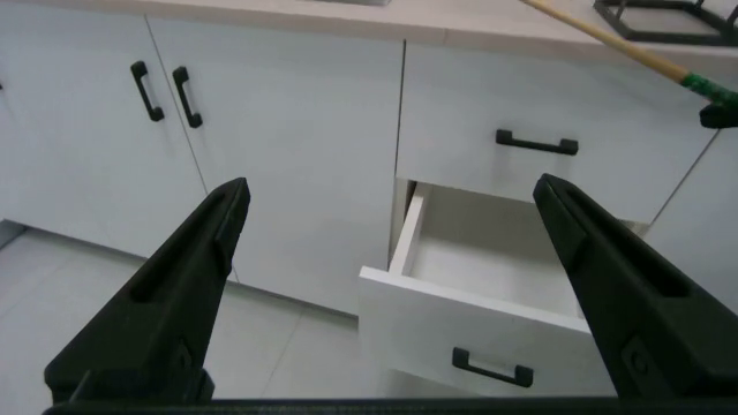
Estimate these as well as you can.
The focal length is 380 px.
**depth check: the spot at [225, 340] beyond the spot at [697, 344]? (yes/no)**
Yes

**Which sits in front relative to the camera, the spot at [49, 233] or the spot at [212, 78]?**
The spot at [212, 78]

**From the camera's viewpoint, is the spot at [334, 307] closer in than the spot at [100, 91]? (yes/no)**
No

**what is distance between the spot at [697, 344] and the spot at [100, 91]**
About 825 millimeters

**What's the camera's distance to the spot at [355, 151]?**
About 593 millimeters

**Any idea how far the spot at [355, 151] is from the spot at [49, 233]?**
About 1130 millimeters

